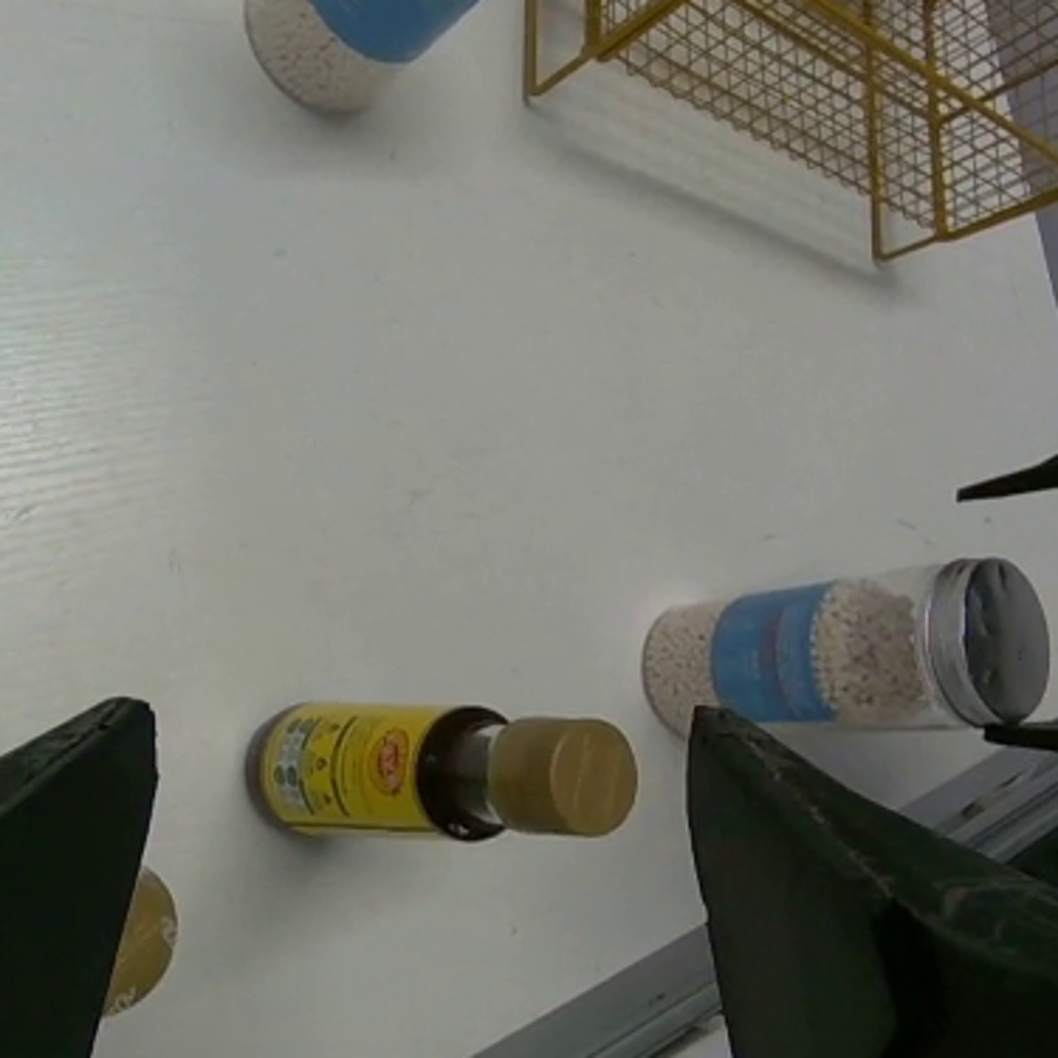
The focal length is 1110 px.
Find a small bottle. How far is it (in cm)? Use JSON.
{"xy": [466, 774], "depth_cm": 28.3}
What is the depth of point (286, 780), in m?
0.349
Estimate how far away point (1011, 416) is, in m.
0.684
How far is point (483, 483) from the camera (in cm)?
44.2
